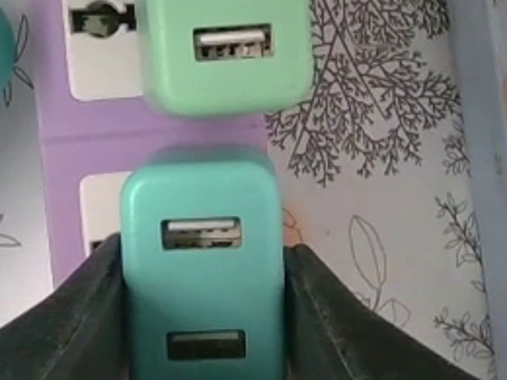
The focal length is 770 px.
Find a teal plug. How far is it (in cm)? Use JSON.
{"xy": [203, 316], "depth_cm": 12.2}
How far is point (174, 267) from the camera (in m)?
0.12
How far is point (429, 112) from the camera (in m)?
0.20
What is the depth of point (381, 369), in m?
0.08
